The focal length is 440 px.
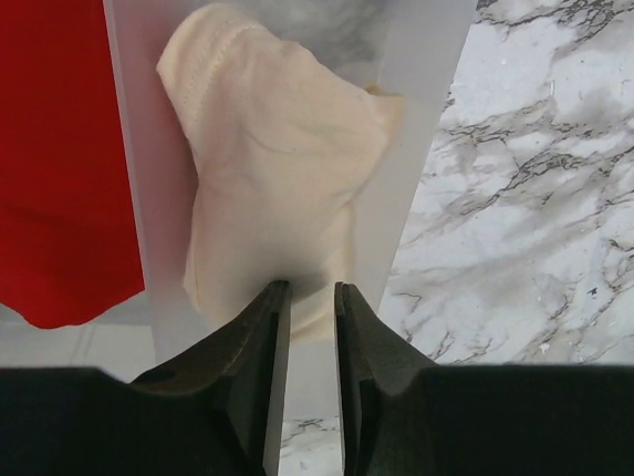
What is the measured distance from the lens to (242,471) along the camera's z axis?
0.295ft

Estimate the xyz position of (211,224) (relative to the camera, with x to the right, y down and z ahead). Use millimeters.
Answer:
(-34, -4, 142)

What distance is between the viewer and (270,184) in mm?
131

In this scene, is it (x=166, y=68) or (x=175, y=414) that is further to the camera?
(x=166, y=68)

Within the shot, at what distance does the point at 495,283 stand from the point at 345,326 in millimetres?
164

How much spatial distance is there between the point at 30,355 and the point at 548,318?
283 millimetres

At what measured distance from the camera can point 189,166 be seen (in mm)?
151

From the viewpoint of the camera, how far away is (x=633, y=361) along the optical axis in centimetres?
30.3

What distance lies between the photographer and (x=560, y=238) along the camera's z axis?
9.25 inches

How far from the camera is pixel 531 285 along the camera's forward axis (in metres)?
0.25

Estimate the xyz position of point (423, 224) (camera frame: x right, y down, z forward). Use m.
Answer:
(0.053, -0.007, 0.213)

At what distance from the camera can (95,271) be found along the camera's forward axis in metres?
0.14

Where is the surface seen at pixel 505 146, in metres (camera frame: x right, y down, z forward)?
(0.089, -0.043, 0.202)

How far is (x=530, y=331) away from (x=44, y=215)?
0.26m

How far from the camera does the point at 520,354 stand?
0.898 feet

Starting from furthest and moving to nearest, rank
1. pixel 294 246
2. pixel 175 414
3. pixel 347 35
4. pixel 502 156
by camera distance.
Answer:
pixel 502 156 > pixel 347 35 > pixel 294 246 > pixel 175 414

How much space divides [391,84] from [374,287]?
101mm

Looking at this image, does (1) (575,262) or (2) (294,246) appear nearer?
(2) (294,246)

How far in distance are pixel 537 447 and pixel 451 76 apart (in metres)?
0.18

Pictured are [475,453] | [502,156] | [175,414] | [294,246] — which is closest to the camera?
[475,453]

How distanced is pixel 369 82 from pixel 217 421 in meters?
0.14

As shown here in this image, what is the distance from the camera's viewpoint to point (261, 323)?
11.0 cm

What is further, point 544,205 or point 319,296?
point 544,205
